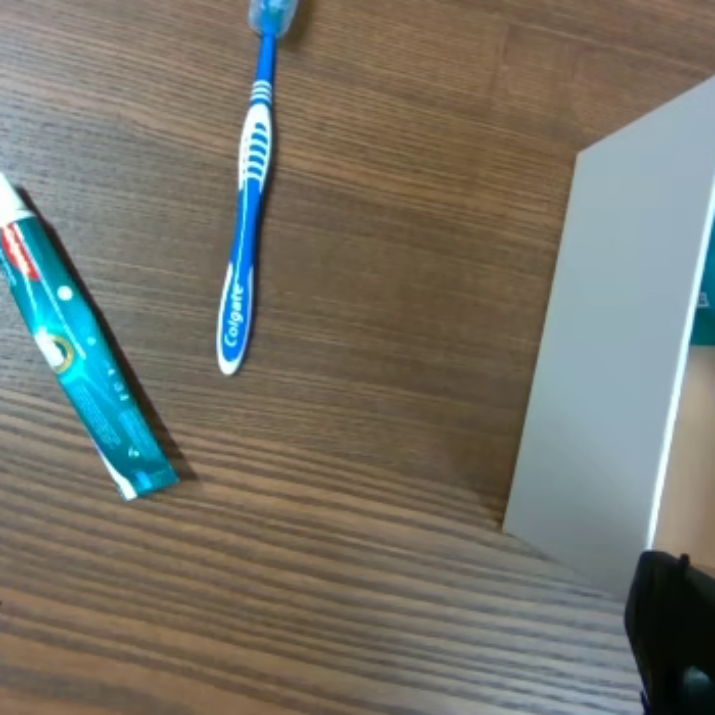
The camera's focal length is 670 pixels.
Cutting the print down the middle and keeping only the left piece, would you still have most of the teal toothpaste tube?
yes

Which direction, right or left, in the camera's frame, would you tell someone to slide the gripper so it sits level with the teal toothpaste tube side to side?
left

